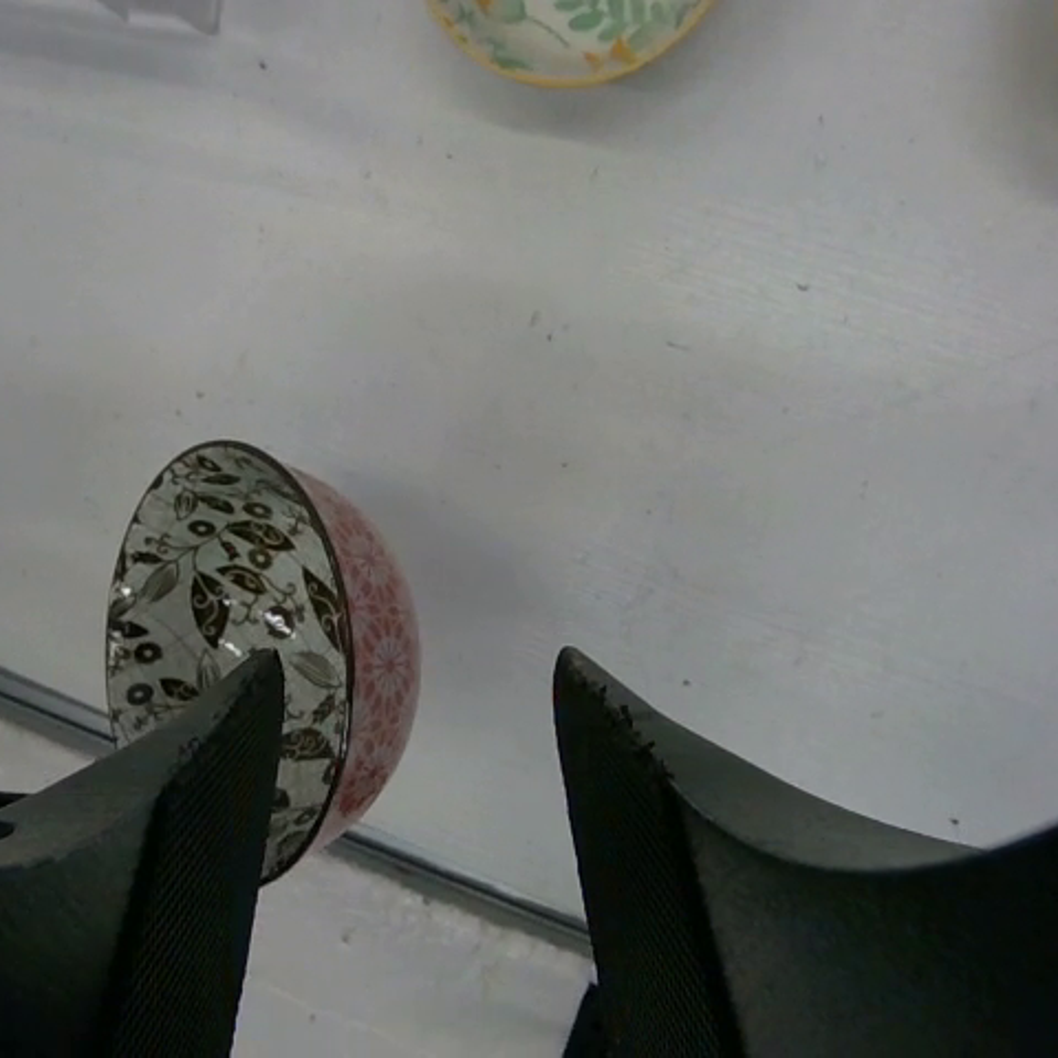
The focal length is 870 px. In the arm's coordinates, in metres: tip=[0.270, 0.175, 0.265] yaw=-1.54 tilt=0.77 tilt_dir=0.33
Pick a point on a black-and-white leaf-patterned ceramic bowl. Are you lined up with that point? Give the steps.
Black-and-white leaf-patterned ceramic bowl: pixel (245, 556)
Going straight down, the gripper lands at: (584, 500)
Gap right in the image ≈ -0.084 m
Gap up in the image ≈ -0.003 m
Image right, in the arm's axes = (cos(yaw), sin(yaw)) = (cos(-1.54), sin(-1.54)) = (0.031, -1.000)
Image up, in the arm's axes = (-sin(yaw), cos(yaw)) = (1.000, 0.031)
Move = gap right × image right + gap up × image up = -0.084 × (0.031, -1.000) + (-0.003) × (1.000, 0.031) = (-0.006, 0.084) m
New position = tip + move = (0.270, 0.175) + (-0.006, 0.084) = (0.264, 0.259) m
Length of the move = √((-0.006)² + 0.084²) = 0.084 m
Lined up (within 0.02 m)? 0.084 ≥ 0.02, so no
